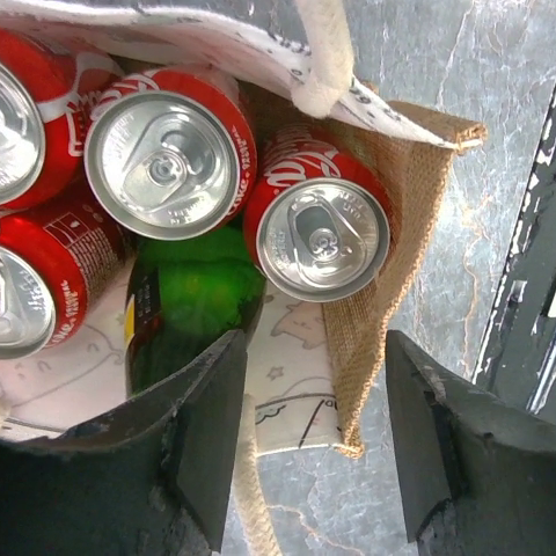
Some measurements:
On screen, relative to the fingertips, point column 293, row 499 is lower.
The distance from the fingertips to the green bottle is 7 cm.
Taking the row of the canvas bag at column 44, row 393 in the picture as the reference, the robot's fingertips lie above it.
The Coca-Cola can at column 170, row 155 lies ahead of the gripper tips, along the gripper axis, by 5 cm.
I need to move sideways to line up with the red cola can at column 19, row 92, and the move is 10 cm to the left.
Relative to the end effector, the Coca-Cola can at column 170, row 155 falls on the left.
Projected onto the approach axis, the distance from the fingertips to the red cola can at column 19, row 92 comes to 6 cm.
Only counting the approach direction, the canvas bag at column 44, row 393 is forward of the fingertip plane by 1 cm.
